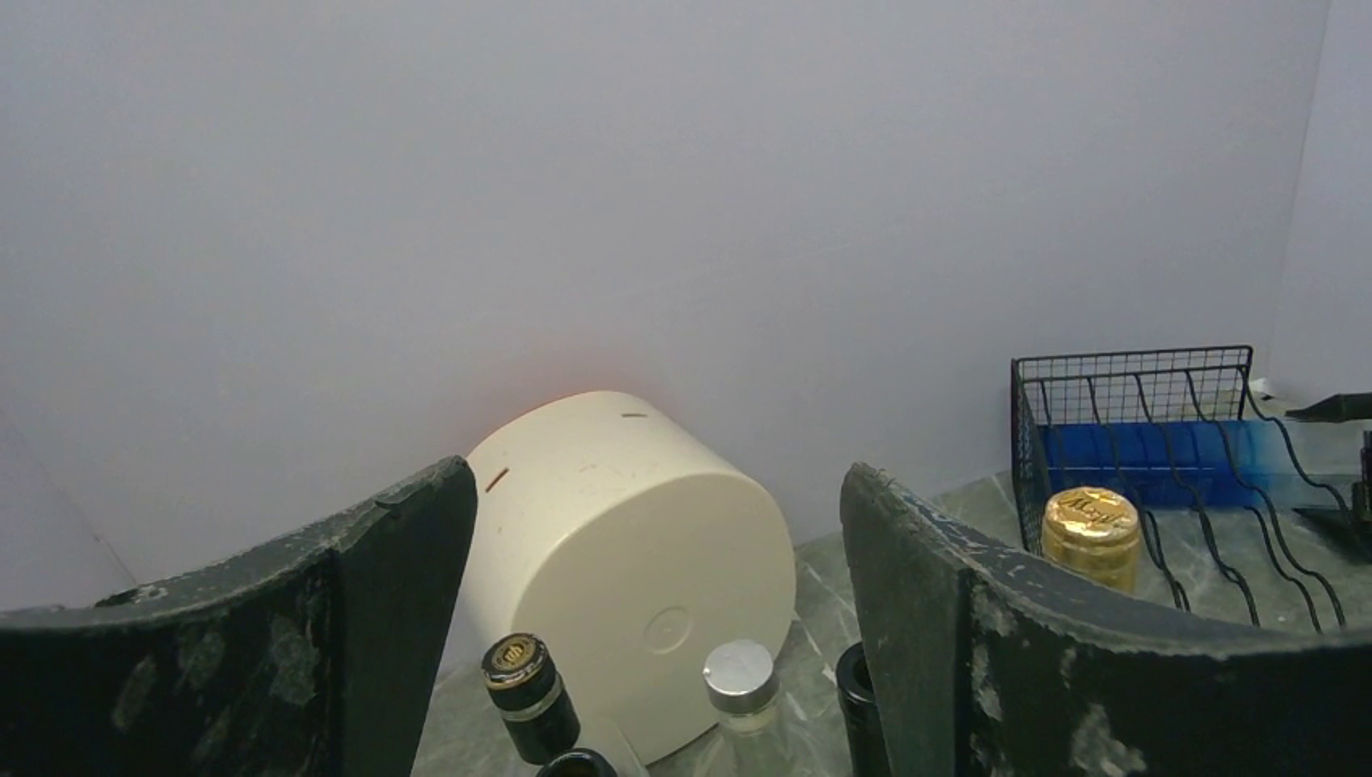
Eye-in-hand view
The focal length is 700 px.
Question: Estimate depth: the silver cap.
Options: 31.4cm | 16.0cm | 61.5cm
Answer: 31.4cm

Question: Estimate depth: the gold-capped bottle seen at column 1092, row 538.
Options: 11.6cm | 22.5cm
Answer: 22.5cm

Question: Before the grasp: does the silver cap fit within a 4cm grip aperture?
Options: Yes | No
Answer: Yes

